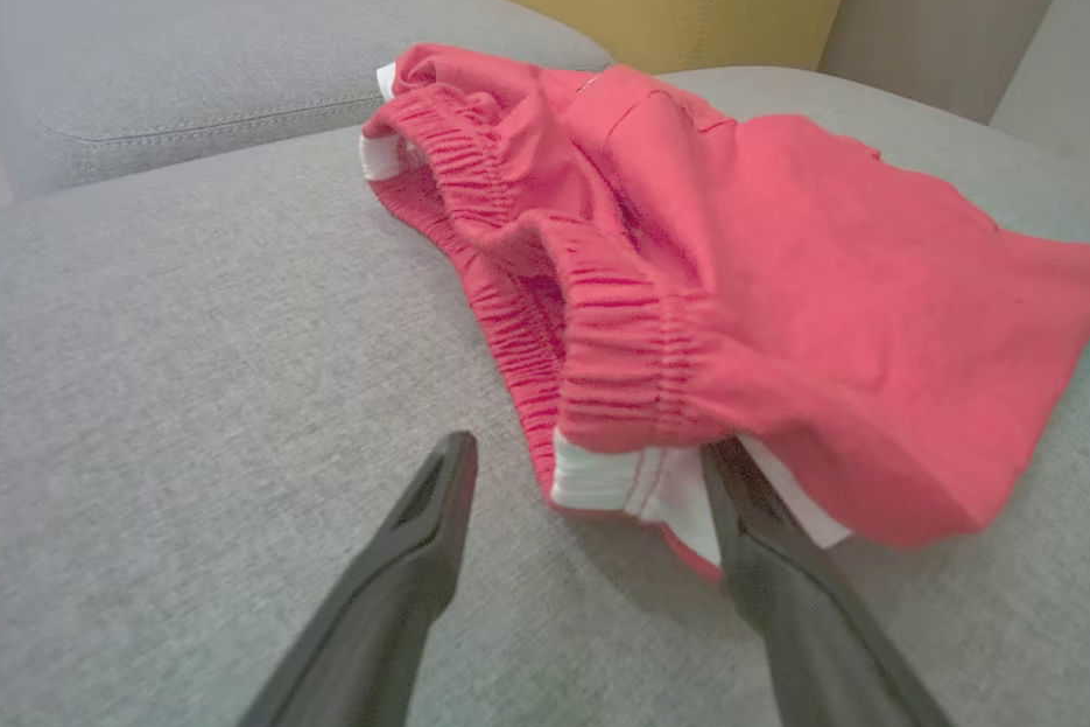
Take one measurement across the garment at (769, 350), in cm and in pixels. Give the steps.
True size: about 23.0 cm
Edge pixels: (370, 184), (1028, 458)
Size in pixels = sqrt((1028 - 370)^2 + (458 - 184)^2) = 713 px
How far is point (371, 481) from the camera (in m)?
0.131
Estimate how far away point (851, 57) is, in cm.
77.3
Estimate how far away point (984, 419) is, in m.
0.154
